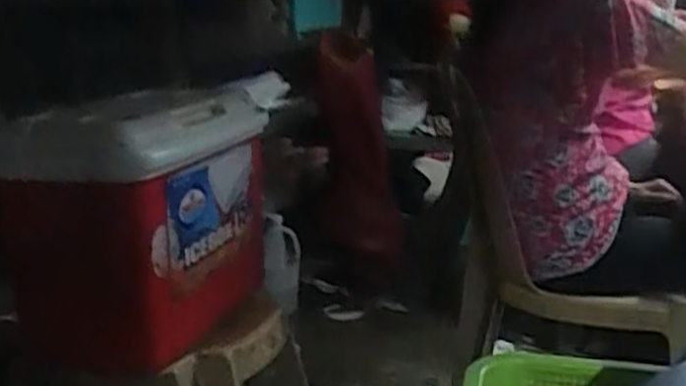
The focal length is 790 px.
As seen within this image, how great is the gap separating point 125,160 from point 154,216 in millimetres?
94

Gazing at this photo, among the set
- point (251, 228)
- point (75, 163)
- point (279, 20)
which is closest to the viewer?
point (75, 163)

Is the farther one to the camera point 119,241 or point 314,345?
point 314,345

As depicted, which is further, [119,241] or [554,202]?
[554,202]

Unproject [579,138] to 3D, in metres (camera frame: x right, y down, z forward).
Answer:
(0.375, -0.087, 1.257)

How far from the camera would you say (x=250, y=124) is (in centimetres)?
104.5

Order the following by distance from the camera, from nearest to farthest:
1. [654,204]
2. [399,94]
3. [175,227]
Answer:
[175,227] → [654,204] → [399,94]

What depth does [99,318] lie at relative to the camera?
3.232ft

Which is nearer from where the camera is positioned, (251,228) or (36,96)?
(251,228)

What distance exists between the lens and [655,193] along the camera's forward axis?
123.7cm

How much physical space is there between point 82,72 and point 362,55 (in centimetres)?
68.8

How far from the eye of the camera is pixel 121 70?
1.281 metres

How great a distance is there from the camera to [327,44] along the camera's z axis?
70.91 inches

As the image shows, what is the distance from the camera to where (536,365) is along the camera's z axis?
548 millimetres

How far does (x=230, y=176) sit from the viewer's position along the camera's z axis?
3.289ft

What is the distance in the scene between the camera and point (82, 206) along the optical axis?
0.948 meters

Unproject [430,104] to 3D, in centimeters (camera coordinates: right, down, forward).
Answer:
(22.0, -22.3, 199.3)

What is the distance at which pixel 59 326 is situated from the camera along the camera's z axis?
1.015m

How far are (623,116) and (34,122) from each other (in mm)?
1230

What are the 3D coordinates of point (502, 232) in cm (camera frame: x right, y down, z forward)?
(24.3, 5.9, 120.9)

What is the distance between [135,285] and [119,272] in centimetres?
2.7

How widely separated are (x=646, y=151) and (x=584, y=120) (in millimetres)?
728

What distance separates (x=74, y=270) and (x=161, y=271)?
14.7 centimetres
